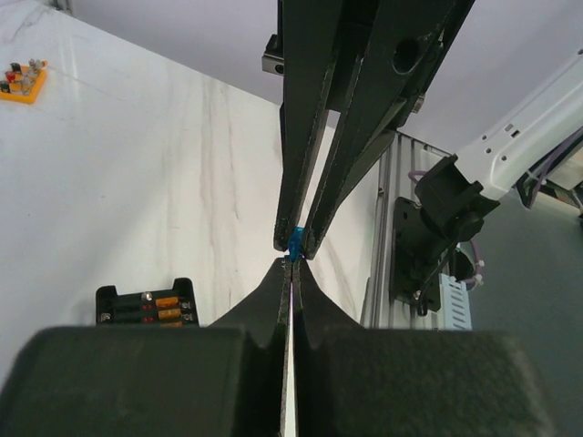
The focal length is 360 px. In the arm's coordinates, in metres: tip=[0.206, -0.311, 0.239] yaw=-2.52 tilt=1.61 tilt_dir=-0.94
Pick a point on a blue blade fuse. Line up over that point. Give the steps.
Blue blade fuse: at (294, 245)
Where the gripper would land: (276, 262)
Error right in the picture ~ 0.004 m
Error up in the picture ~ 0.000 m
Picture right, in the arm's axes = (cos(yaw), sin(yaw)) = (cos(-2.52), sin(-2.52)) = (-0.813, -0.582)
Picture up, in the arm's axes = (-sin(yaw), cos(yaw)) = (0.582, -0.813)
Move = error right * picture right + error up * picture up = 0.004 * (-0.813, -0.582) + 0.000 * (0.582, -0.813) = (-0.003, -0.002) m
Goal = tip + move = (0.206, -0.311) + (-0.003, -0.002) = (0.203, -0.313) m
Distance to move = sqrt((-0.003)**2 + (-0.002)**2) = 0.004 m
Lined up to begin with (within 0.02 m)? 0.004 < 0.02, so yes
